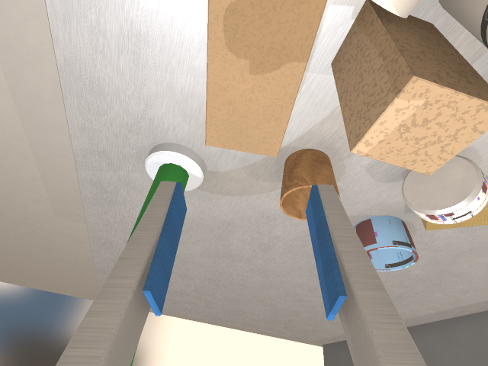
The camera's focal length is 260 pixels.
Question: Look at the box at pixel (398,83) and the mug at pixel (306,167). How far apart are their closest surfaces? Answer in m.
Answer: 0.106

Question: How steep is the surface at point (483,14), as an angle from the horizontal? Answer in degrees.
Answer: 90

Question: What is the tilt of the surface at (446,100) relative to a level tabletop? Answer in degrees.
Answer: 0

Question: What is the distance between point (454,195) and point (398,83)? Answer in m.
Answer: 0.225

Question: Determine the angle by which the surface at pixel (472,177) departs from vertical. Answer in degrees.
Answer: 0

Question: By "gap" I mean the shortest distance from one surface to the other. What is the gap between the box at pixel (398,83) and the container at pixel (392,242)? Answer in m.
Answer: 0.254

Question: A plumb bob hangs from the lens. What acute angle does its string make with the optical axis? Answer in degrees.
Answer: 50

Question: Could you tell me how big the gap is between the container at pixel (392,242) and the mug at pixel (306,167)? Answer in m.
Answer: 0.100

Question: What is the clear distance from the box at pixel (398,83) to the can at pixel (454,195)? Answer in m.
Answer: 0.135

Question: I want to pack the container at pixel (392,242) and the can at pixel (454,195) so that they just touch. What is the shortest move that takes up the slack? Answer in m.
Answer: 0.084

